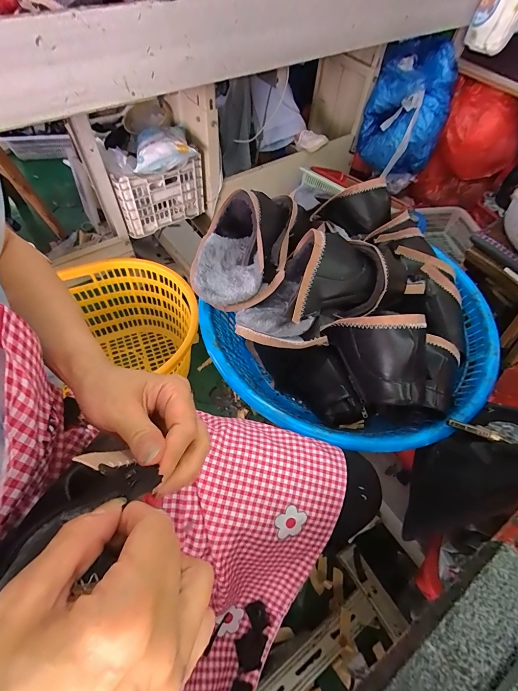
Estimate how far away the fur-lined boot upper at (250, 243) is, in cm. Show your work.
Opposite edges: (282, 195), (222, 310)
Real size ≈ 24.0 cm
Size in pixels = √((282 − 222)² + (310 − 195)²) = 130 px
Focal length ≈ 320 px
Depth = focal length × real size / size in pixels = 320 × 24.0 / 130 = 59.1 cm
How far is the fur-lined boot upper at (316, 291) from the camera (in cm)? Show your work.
Opposite edges: (363, 242), (272, 347)
Real size ≈ 21.9 cm
Size in pixels = √((363 − 272)² + (347 − 242)²) = 139 px
Depth = focal length × real size / size in pixels = 320 × 21.9 / 139 = 50.4 cm
